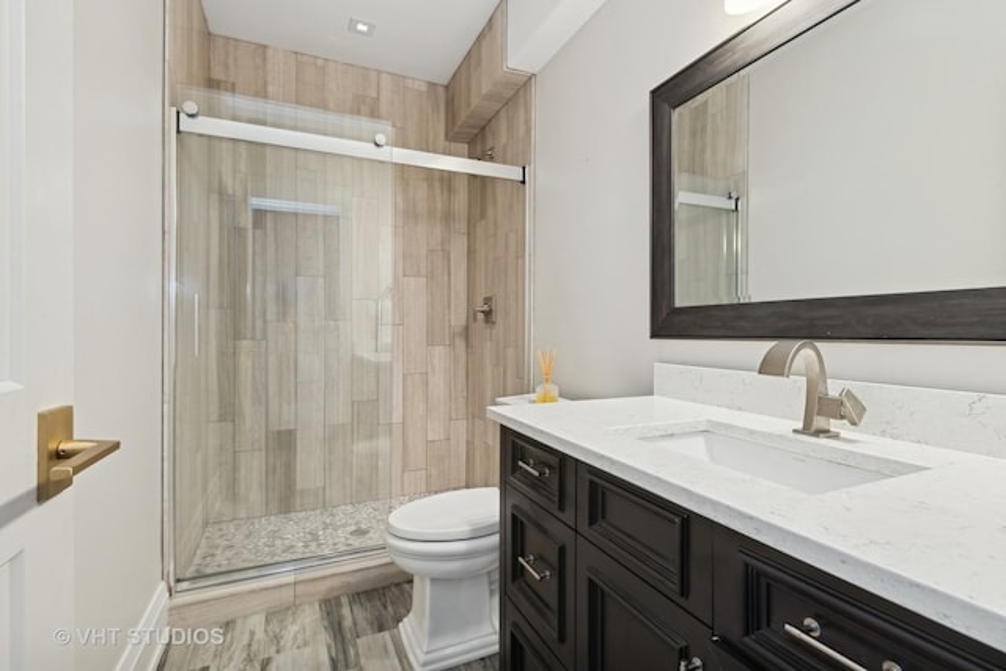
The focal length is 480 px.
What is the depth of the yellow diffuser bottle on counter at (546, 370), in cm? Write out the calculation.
Edge pixels: (547, 350), (547, 402)
Actual span ≈ 21.8 cm
Apparent span = 402 − 350 = 52 px
Distance from the camera = focal length × actual span ÷ apparent span = 480 × 21.8 ÷ 52 = 201.2 cm
